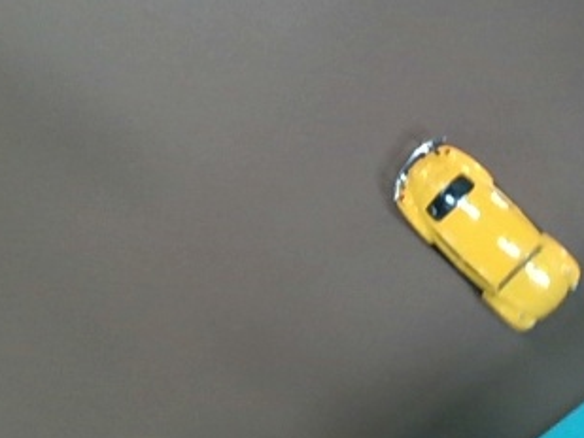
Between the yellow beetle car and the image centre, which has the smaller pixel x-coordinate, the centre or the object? the centre
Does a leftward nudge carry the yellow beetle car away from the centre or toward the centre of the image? toward the centre
